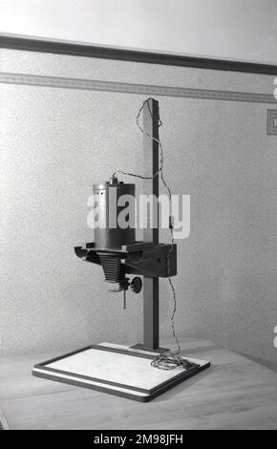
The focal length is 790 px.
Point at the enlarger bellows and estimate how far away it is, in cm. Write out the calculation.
Location: (112, 267)
Opposite edges: (103, 252), (120, 282)
Span in pixels = sqrt((120 - 103)**2 + (282 - 252)**2) = 34 px
Physical span ~ 10.5 cm
Distance from the camera = focal length * physical span / span in pixels = 790 * 10.5 / 34 = 244.0 cm
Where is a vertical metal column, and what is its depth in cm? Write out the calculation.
Location: (150, 228)
Opposite edges: (150, 351), (152, 98)
Span in pixels = sqrt((152 - 150)**2 + (351 - 98)**2) = 253 px
Physical span ~ 82.5 cm
Distance from the camera = focal length * physical span / span in pixels = 790 * 82.5 / 253 = 257.6 cm
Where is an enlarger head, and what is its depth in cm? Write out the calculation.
Location: (115, 214)
Opposite edges: (115, 177), (115, 247)
Span in pixels = 247 - 177 = 70 px
Physical span ~ 21.4 cm
Distance from the camera = focal length * physical span / span in pixels = 790 * 21.4 / 70 = 241.5 cm
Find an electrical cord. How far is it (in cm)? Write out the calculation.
Location: (168, 355)
Opposite edges: (147, 99), (174, 369)
Span in pixels = sqrt((174 - 147)**2 + (369 - 99)**2) = 271 px
Physical span ~ 85.0 cm
Distance from the camera = focal length * physical span / span in pixels = 790 * 85.0 / 271 = 247.8 cm
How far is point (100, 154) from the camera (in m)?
2.902
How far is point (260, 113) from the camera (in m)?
3.178
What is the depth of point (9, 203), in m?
2.769
